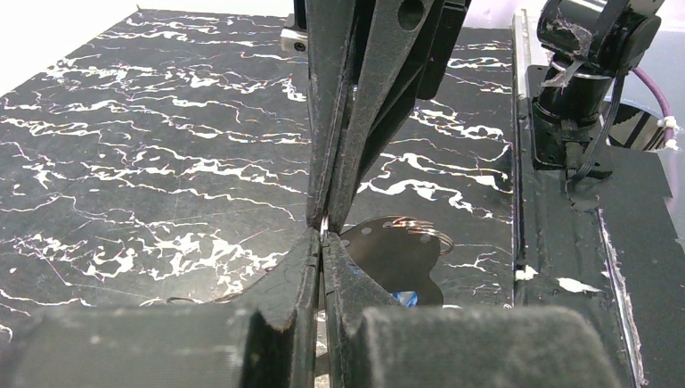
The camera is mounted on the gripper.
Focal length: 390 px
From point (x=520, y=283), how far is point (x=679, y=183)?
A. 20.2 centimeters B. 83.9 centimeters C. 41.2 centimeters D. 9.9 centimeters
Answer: A.
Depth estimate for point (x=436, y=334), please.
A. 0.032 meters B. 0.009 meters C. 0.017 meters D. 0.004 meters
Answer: A.
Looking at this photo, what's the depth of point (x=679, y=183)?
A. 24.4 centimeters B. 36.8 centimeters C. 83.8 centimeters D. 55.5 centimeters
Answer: B.
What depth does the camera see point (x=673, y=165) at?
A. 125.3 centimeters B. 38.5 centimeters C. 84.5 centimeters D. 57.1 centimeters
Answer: B.
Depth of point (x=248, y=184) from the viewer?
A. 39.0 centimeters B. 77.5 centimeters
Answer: A.
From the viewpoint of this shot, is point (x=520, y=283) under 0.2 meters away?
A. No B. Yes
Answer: A.
